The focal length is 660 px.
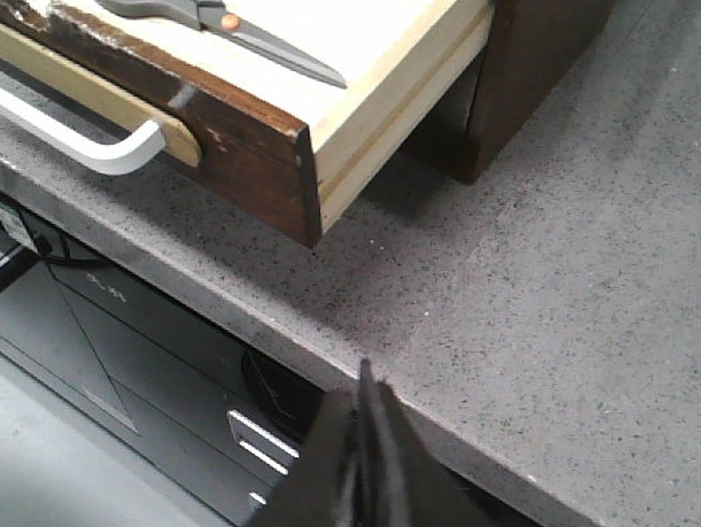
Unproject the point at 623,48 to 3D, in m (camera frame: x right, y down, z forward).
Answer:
(0.237, -0.186, 0.576)

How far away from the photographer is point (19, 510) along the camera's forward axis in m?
1.084

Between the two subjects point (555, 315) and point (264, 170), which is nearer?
point (264, 170)

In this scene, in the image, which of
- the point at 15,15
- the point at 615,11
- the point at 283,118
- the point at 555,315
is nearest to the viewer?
the point at 283,118

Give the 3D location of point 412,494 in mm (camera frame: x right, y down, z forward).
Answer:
(7, 27, 79)

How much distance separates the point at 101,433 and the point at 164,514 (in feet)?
0.614

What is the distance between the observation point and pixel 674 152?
50.1 cm

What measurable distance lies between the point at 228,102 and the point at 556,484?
253 mm

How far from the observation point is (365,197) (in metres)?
0.460

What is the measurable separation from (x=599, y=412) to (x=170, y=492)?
0.907 meters

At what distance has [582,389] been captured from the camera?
1.248ft

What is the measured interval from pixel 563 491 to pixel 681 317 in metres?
0.144

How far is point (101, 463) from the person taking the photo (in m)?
1.132

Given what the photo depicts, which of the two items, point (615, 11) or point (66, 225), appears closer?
point (66, 225)

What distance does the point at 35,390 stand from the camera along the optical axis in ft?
3.951

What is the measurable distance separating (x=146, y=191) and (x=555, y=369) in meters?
0.290

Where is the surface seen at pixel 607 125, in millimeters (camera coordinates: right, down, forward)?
(200, -108, 517)

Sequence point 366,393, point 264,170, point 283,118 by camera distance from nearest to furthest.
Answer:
1. point 366,393
2. point 283,118
3. point 264,170

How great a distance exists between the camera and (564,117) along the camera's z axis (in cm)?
51.9

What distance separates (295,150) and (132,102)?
93 millimetres

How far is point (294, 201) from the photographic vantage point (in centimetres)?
28.4

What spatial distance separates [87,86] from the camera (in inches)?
12.21

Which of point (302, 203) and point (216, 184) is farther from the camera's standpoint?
point (216, 184)
